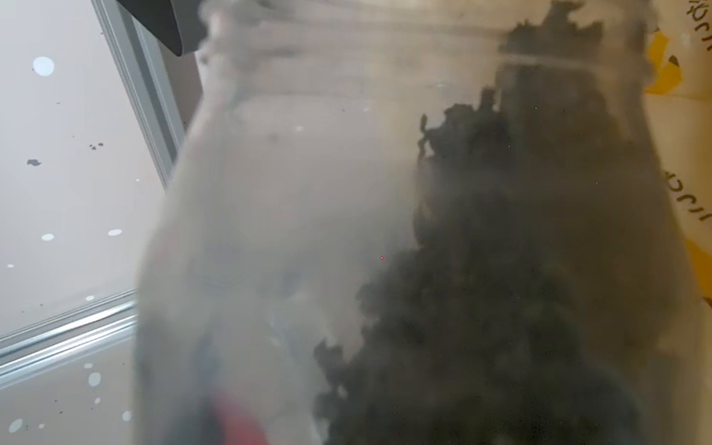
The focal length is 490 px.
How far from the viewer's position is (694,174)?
225 millimetres

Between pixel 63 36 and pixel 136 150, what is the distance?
12.8cm

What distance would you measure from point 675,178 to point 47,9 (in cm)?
45.2

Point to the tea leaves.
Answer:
(485,321)

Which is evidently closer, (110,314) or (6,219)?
(6,219)

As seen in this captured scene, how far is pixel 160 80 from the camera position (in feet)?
1.36

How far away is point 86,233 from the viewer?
1.841ft

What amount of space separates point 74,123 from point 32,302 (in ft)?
0.77

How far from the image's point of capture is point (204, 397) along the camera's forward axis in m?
0.07

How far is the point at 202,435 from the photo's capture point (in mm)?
71

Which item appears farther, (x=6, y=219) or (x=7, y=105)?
(x=6, y=219)

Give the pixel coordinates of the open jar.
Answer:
(416, 183)

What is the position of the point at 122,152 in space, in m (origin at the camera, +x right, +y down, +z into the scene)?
(-0.232, -0.069, 0.506)

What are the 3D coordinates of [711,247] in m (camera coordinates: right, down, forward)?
(0.150, 0.009, 0.202)

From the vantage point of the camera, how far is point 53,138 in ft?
1.54

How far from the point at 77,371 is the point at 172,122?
1.118 ft

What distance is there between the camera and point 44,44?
408 mm

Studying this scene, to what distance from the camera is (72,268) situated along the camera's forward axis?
58.8 cm
